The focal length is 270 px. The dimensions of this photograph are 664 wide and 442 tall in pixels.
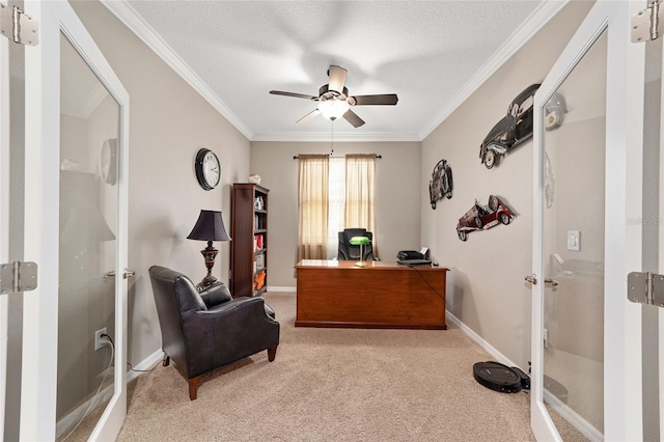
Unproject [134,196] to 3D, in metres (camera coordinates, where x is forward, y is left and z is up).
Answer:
(2.09, 1.55, 0.19)

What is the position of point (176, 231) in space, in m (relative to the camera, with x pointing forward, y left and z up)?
(2.68, 1.56, -0.11)

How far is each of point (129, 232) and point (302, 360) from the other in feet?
5.72

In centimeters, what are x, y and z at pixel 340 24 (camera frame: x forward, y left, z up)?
(210, -7, 155)

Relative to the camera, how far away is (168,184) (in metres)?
2.53

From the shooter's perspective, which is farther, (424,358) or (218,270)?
(218,270)

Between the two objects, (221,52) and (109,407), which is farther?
(221,52)

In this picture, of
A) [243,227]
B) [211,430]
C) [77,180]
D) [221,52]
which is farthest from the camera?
[243,227]

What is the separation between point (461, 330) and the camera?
3.07 meters

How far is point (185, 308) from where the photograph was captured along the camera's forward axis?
1.73m

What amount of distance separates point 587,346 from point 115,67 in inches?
127

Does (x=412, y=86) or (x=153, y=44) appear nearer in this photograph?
(x=153, y=44)

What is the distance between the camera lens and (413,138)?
4.71 meters

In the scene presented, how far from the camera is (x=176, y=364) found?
1.95m

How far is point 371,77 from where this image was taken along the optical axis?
9.39ft

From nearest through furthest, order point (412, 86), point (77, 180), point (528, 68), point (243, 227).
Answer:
1. point (77, 180)
2. point (528, 68)
3. point (412, 86)
4. point (243, 227)

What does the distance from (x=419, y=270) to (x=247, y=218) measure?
253cm

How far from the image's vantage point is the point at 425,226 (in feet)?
14.7

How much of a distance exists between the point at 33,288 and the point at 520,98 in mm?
3001

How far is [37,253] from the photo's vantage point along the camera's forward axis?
83cm

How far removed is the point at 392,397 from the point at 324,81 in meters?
3.04

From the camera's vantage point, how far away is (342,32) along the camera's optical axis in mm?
2188

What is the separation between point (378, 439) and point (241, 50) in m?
3.16
